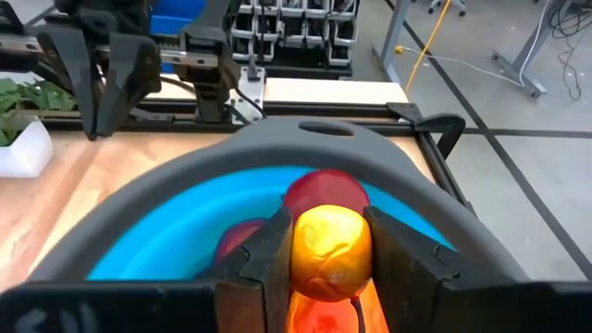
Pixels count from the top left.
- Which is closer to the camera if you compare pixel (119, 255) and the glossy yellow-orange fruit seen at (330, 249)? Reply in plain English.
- Between pixel (119, 255) and the glossy yellow-orange fruit seen at (330, 249), the one closer to the camera is the glossy yellow-orange fruit seen at (330, 249).
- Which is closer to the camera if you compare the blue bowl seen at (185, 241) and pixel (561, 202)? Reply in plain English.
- Between the blue bowl seen at (185, 241) and pixel (561, 202), the one closer to the camera is the blue bowl seen at (185, 241).
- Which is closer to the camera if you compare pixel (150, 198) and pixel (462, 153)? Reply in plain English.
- Between pixel (150, 198) and pixel (462, 153), the one closer to the camera is pixel (150, 198).
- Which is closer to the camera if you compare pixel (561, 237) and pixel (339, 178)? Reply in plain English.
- Between pixel (561, 237) and pixel (339, 178), the one closer to the camera is pixel (339, 178).
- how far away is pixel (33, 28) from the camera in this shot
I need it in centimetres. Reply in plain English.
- The z-distance from the camera to pixel (33, 28) is 22.1 cm.
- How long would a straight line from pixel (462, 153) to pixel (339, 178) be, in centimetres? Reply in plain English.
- The distance from pixel (462, 153) to pixel (339, 178) is 197.6 cm.
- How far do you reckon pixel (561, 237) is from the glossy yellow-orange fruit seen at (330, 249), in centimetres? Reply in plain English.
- The real-world distance between pixel (561, 237) and the glossy yellow-orange fruit seen at (330, 249) is approximately 192.4 cm.
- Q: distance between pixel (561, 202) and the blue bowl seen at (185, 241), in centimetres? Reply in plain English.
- The distance of pixel (561, 202) from the blue bowl seen at (185, 241) is about 211.7 cm.
